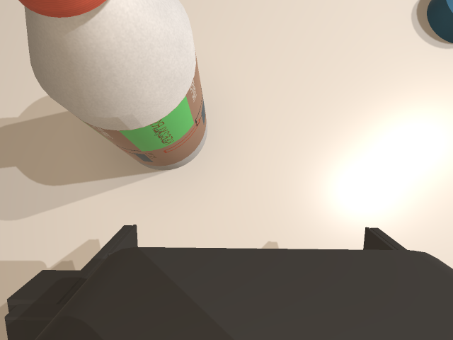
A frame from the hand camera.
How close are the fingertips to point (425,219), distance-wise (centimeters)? 13.7 cm
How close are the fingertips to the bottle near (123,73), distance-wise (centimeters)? 8.8 cm
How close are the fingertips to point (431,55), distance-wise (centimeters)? 20.4 cm
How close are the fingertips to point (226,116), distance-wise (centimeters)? 10.3 cm
